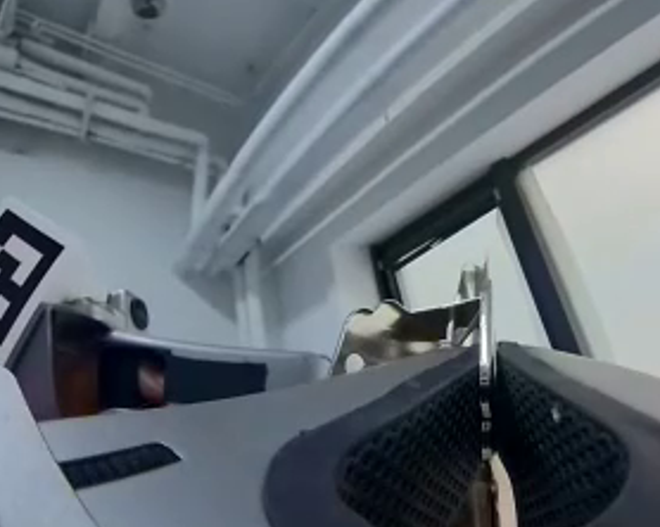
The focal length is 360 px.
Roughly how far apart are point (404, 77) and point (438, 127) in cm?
30.2

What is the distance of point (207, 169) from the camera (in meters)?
2.414

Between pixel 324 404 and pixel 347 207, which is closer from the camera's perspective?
pixel 324 404

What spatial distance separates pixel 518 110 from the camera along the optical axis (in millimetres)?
997

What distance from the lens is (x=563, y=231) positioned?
3.886 feet

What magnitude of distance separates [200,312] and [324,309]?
99.4 centimetres

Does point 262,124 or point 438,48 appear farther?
point 262,124

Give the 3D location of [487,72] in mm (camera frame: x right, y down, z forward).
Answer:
(539, -699, 1096)

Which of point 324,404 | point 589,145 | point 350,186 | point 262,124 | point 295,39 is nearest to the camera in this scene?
point 324,404

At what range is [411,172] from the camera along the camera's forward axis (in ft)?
4.743

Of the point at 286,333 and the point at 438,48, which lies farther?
the point at 286,333

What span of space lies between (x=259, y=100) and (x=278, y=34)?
1.668 ft

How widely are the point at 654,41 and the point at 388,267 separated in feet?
5.357

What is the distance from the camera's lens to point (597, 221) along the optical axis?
3.479 ft

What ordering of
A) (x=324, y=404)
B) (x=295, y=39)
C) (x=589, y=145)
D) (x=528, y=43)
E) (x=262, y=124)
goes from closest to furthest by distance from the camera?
(x=324, y=404), (x=528, y=43), (x=589, y=145), (x=262, y=124), (x=295, y=39)

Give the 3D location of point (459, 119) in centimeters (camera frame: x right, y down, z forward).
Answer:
(46.5, -54.2, 122.5)

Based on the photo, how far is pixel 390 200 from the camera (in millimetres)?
1560

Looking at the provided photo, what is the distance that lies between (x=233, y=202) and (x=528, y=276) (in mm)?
1366

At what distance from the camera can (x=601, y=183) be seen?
102.9 centimetres

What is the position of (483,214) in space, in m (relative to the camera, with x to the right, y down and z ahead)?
(0.652, -0.197, 1.460)

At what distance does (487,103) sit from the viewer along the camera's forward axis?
3.645ft

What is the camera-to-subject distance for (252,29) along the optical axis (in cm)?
224.4

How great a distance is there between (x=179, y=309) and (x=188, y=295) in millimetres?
116
